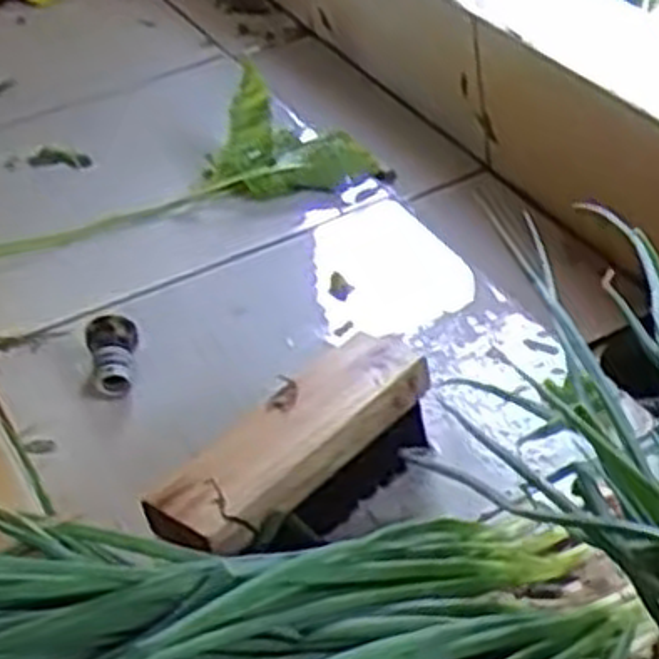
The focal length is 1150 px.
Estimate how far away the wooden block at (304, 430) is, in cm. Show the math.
Edge pixels: (168, 542), (414, 350)
True size ≈ 20.1 cm
Size in pixels = √((414 - 168)² + (542 - 350)²) = 312 px
Depth = focal length × true size / size in pixels = 1150 × 20.1 / 312 = 74.1 cm
